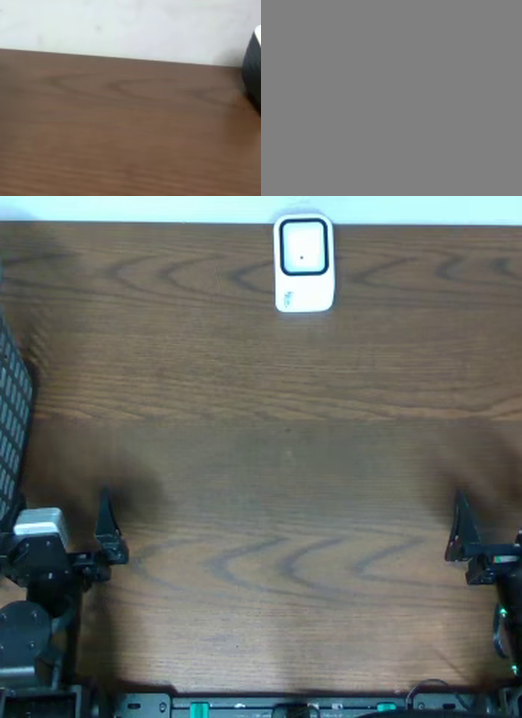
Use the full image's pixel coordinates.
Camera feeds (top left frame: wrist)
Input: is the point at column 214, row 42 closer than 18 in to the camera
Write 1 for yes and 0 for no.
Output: 0
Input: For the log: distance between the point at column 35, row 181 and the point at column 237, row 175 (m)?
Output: approximately 0.201 m
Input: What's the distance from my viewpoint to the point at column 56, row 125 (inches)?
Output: approximately 17.1 in
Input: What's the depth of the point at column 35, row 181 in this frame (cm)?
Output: approximately 34.7 cm
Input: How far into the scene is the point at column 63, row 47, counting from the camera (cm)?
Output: approximately 58.9 cm
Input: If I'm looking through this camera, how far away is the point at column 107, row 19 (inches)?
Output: approximately 22.8 in
